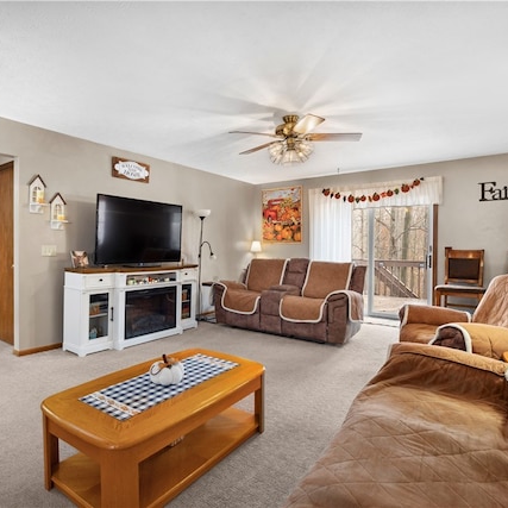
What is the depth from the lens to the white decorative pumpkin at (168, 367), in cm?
182.5
